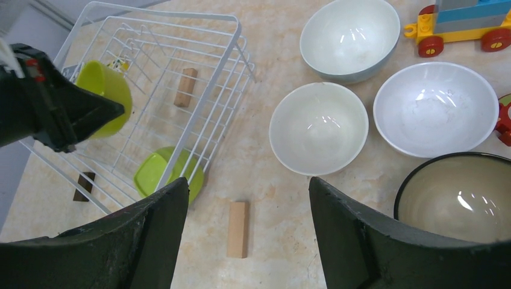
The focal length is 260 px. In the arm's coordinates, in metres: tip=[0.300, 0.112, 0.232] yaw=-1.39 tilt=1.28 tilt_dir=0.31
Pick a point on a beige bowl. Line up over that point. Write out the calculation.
Beige bowl: at (453, 198)
Going straight down, the gripper lands at: (321, 220)
Gap right in the picture: about 0.147 m
Gap up in the picture: about 0.016 m
Picture right, in the arm's axes = (cos(yaw), sin(yaw)) = (cos(-1.39), sin(-1.39)) = (0.180, -0.984)
Picture up, in the arm's axes = (-sin(yaw), cos(yaw)) = (0.984, 0.180)
Move = gap right * picture right + gap up * picture up = 0.147 * (0.180, -0.984) + 0.016 * (0.984, 0.180) = (0.042, -0.142) m
New position = tip + move = (0.300, 0.112) + (0.042, -0.142) = (0.342, -0.030) m
Distance to move = sqrt(0.042^2 + (-0.142)^2) = 0.148 m
Lined up before the move (within 0.02 m)? 0.148 >= 0.02, so no
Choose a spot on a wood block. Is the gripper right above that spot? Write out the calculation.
Wood block: at (238, 210)
Going straight down, the gripper lands at: (321, 220)
Gap right in the picture: about -0.112 m
Gap up in the picture: about 0.018 m
Picture right, in the arm's axes = (cos(yaw), sin(yaw)) = (cos(-1.39), sin(-1.39)) = (0.180, -0.984)
Picture up, in the arm's axes = (-sin(yaw), cos(yaw)) = (0.984, 0.180)
Move = gap right * picture right + gap up * picture up = -0.112 * (0.180, -0.984) + 0.018 * (0.984, 0.180) = (-0.002, 0.113) m
New position = tip + move = (0.300, 0.112) + (-0.002, 0.113) = (0.298, 0.225) m
Distance to move = sqrt((-0.002)^2 + 0.113^2) = 0.113 m
Lined up (within 0.02 m)? 0.113 >= 0.02, so no
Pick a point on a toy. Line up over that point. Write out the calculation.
Toy: at (462, 20)
Going straight down, the gripper lands at: (321, 220)
Gap right in the picture: about 0.189 m
Gap up in the picture: about 0.204 m
Picture right, in the arm's axes = (cos(yaw), sin(yaw)) = (cos(-1.39), sin(-1.39)) = (0.180, -0.984)
Picture up, in the arm's axes = (-sin(yaw), cos(yaw)) = (0.984, 0.180)
Move = gap right * picture right + gap up * picture up = 0.189 * (0.180, -0.984) + 0.204 * (0.984, 0.180) = (0.235, -0.149) m
New position = tip + move = (0.300, 0.112) + (0.235, -0.149) = (0.535, -0.037) m
Distance to move = sqrt(0.235^2 + (-0.149)^2) = 0.278 m
Lined up before the move (within 0.02 m)? 0.278 >= 0.02, so no
